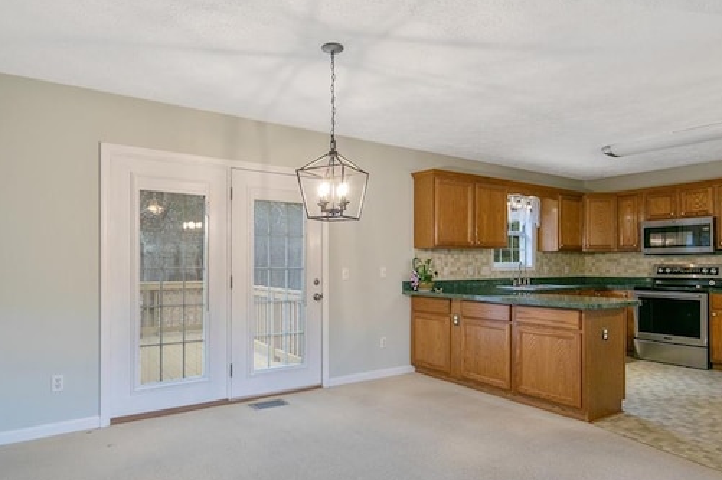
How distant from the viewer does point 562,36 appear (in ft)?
8.99

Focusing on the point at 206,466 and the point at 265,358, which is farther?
the point at 265,358

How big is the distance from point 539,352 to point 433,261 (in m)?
1.81

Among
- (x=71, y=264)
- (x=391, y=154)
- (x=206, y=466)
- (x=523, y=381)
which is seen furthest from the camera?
(x=391, y=154)

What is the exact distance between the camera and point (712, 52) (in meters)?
2.93

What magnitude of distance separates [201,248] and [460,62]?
243 centimetres

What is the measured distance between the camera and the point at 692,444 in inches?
125

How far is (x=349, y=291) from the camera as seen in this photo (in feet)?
15.9

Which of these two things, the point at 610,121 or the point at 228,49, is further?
the point at 610,121

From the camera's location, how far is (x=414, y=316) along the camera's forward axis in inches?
208

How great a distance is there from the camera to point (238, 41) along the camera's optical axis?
9.22 feet

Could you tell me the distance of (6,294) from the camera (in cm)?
326

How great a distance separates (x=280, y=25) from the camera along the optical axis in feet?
8.57

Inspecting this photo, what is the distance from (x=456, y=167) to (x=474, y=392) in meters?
2.63

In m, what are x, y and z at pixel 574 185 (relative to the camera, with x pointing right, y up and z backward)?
(3.13, 0.80, -7.26)

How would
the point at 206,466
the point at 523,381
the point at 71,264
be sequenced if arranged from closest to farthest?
the point at 206,466, the point at 71,264, the point at 523,381

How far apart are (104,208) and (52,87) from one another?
884 mm

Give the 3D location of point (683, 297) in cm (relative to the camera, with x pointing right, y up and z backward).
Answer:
(374, -67, -570)

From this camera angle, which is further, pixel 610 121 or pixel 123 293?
pixel 610 121

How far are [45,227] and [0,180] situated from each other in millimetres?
386

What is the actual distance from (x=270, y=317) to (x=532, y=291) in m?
3.23

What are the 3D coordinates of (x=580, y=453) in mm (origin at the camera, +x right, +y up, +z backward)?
(1368, -1334, -3043)

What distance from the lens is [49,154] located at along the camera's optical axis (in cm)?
344
